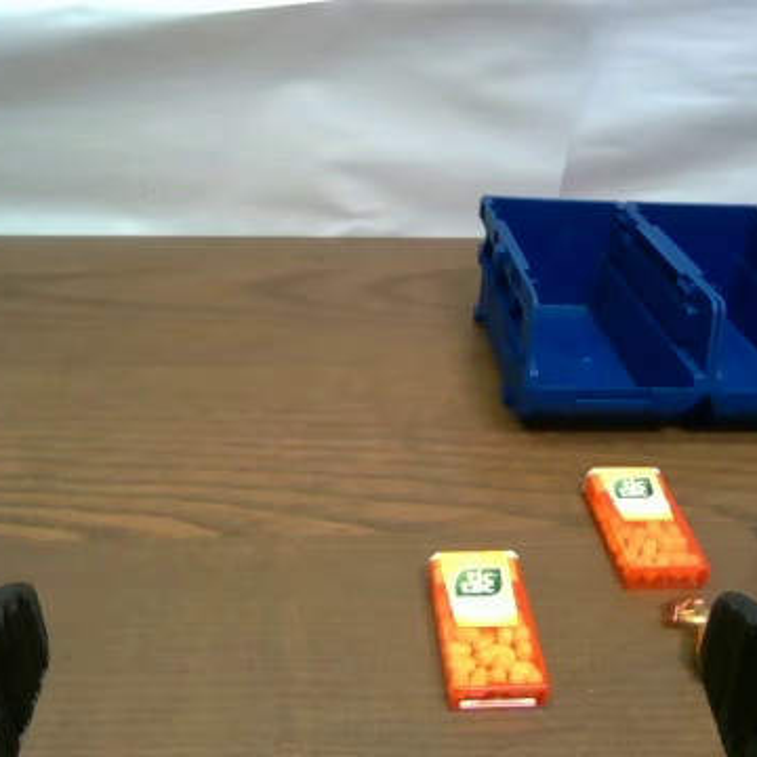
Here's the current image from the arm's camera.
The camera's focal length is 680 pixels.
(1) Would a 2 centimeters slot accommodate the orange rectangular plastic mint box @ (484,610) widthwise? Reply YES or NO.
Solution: NO.
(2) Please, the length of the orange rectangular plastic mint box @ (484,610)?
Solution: 6.4 centimeters.
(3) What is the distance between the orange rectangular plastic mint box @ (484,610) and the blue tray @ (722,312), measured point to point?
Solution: 20.4 centimeters.
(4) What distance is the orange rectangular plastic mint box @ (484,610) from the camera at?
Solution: 27.1 centimeters.
